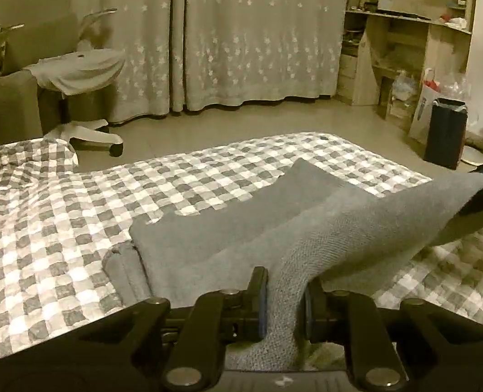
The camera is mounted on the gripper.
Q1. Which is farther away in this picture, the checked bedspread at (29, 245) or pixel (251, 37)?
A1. Pixel (251, 37)

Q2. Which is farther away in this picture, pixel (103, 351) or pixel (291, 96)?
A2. Pixel (291, 96)

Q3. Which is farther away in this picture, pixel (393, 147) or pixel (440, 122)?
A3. Pixel (393, 147)

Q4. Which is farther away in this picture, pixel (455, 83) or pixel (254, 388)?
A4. Pixel (455, 83)

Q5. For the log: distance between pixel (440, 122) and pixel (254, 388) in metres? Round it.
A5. Approx. 1.7 meters

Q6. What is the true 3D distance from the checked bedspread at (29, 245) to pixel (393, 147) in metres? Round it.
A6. Approx. 1.8 meters

